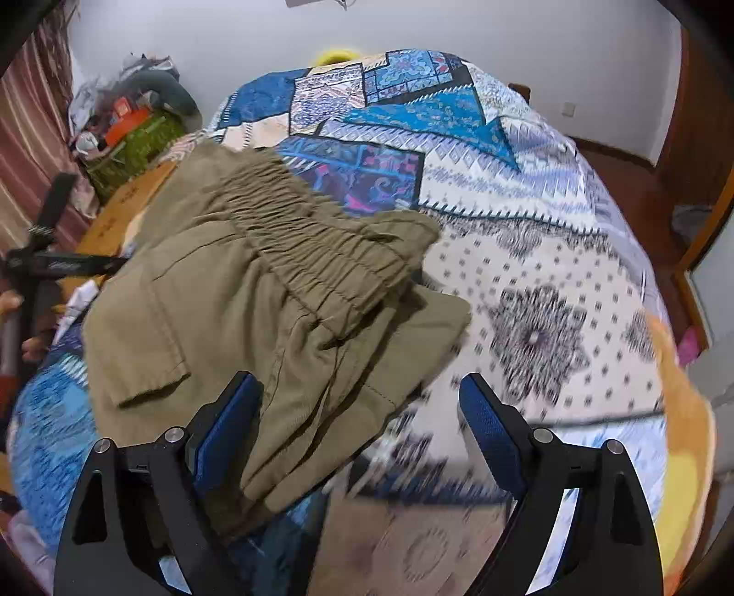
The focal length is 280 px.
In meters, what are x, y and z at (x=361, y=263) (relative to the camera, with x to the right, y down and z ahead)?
(0.001, -0.021, 0.147)

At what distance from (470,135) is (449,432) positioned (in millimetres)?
367

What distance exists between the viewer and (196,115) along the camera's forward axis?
120.7 cm

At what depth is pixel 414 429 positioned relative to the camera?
4.57 inches

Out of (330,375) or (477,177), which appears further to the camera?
(477,177)

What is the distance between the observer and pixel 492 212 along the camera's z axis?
266 millimetres

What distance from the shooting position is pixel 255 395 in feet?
0.329

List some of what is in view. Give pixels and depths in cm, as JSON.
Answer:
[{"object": "khaki pants", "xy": [257, 311], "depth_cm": 13.5}]

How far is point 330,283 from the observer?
14.0 centimetres

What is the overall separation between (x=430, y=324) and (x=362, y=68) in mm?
664

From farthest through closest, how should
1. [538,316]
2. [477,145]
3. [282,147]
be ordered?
[477,145]
[282,147]
[538,316]

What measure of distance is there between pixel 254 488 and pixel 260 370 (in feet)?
0.181

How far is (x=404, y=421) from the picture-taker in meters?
0.118

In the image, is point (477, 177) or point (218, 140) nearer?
point (477, 177)

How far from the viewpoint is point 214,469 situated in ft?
0.208

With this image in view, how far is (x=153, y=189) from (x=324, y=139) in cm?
58.8

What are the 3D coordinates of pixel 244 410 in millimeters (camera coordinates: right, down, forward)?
(-41, 37, 90)

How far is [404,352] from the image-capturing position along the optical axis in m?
0.132
